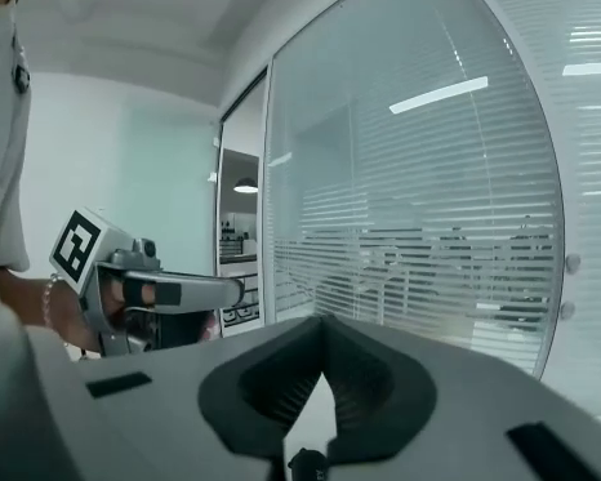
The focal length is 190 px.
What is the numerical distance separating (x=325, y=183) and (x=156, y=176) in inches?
61.90

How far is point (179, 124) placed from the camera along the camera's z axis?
1.483m

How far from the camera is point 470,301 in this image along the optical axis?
305 millimetres

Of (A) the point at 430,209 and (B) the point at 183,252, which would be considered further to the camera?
(B) the point at 183,252

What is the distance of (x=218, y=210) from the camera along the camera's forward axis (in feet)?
5.773

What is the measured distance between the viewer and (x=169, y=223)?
1518 mm

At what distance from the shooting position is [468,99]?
0.274 meters

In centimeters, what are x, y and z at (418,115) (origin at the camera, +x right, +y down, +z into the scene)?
(28.7, -30.6, 37.2)

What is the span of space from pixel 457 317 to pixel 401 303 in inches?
5.19

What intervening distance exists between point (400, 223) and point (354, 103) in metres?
0.413

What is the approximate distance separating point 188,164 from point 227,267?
107.6 centimetres

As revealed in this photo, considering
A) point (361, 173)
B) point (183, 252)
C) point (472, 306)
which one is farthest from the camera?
point (183, 252)

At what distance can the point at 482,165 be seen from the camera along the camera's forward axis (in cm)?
27.8

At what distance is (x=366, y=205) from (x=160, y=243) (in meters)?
1.678

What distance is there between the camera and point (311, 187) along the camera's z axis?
675 mm

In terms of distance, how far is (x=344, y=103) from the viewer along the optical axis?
547 mm

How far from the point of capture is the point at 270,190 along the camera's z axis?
886 mm

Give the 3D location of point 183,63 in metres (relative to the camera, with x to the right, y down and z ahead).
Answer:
(-1.265, -1.780, 1.416)

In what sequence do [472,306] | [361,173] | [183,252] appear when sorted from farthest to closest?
[183,252]
[361,173]
[472,306]

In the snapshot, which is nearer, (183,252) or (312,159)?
(312,159)

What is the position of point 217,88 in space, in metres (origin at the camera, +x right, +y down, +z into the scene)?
(-0.915, -1.572, 1.646)

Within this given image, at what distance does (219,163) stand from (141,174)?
707 millimetres

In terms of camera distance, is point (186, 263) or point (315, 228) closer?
point (315, 228)
